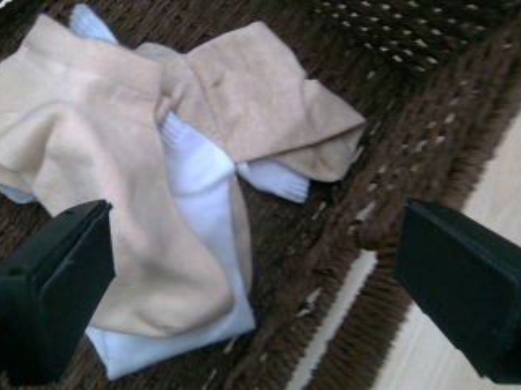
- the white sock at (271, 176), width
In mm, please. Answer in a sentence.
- The physical width of the white sock at (271, 176) comes out to 18 mm.
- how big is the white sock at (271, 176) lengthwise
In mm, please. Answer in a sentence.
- The real-world length of the white sock at (271, 176) comes to approximately 47 mm.
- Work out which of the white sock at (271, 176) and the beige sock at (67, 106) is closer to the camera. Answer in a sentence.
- For the white sock at (271, 176) versus the beige sock at (67, 106), closer to the camera is the beige sock.
